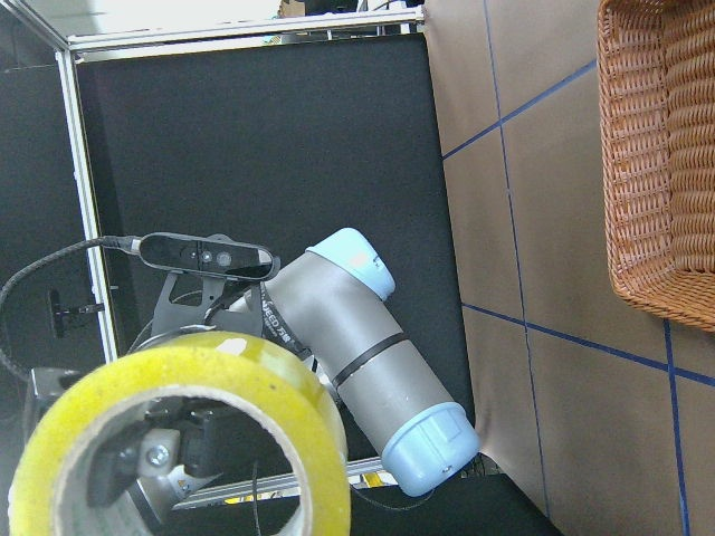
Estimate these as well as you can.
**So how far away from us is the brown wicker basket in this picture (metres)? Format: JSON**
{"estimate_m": 0.555}

